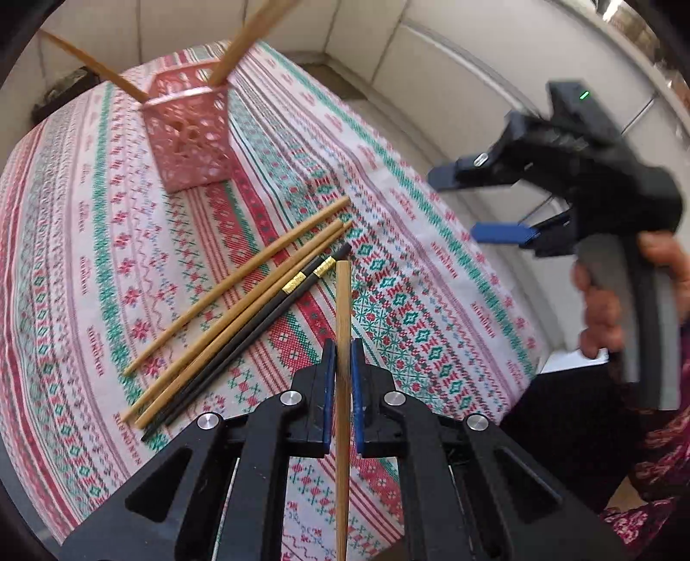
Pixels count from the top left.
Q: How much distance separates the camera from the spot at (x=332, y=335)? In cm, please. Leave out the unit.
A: 17.0
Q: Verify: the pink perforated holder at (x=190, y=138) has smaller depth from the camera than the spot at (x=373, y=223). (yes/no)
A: yes
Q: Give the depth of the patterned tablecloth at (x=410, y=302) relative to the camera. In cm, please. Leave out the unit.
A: 19.4
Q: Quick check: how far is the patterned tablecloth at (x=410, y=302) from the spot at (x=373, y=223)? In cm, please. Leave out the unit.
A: 7.1
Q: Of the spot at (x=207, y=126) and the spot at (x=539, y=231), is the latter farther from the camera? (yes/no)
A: yes
